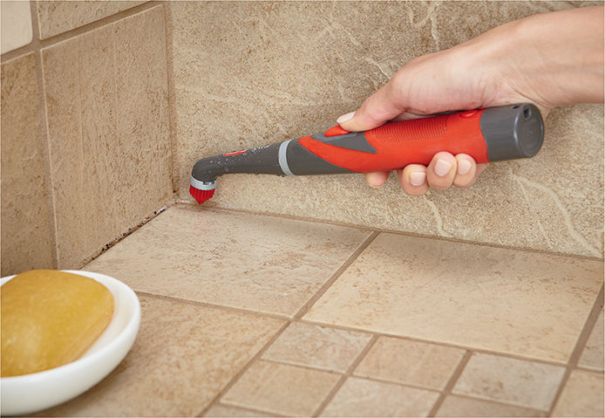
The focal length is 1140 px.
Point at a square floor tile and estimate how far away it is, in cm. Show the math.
Position in the image: (230, 257)
Opposite edges: (94, 260), (345, 257)
Span in the image = √((345 - 94)² + (260 - 257)²) = 251 px
Actual span ≈ 17.6 cm
Depth = focal length · actual span / span in the image = 1140 · 17.6 / 251 = 79.9 cm
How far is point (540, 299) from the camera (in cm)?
73.5
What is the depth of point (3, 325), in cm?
62.4
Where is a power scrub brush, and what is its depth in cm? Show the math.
Position in the image: (383, 146)
Opposite edges: (192, 172), (542, 125)
Span in the image = √((542 - 192)² + (172 - 125)²) = 353 px
Actual span ≈ 23.1 cm
Depth = focal length · actual span / span in the image = 1140 · 23.1 / 353 = 74.6 cm
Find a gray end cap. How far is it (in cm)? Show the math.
Position in the image: (513, 132)
Opposite edges: (483, 135), (543, 127)
Span in the image = √((543 - 483)² + (135 - 127)²) = 61 px
Actual span ≈ 3.7 cm
Depth = focal length · actual span / span in the image = 1140 · 3.7 / 61 = 69.1 cm
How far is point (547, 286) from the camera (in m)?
0.75
